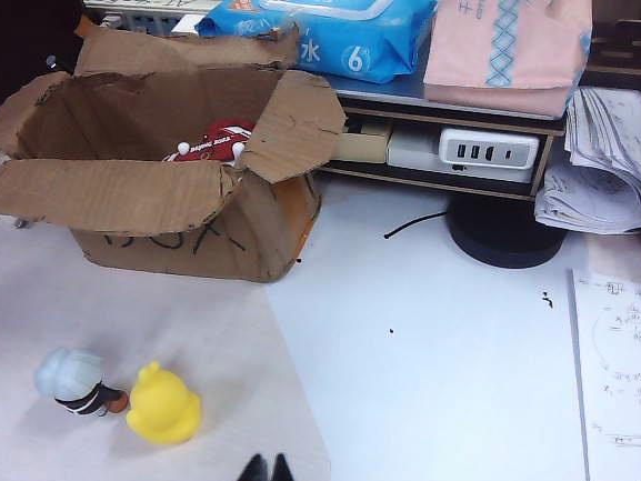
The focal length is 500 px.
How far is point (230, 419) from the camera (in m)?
0.356
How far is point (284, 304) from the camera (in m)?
0.425
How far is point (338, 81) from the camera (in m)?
0.443
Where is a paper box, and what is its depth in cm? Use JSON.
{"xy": [87, 139], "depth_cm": 45.6}
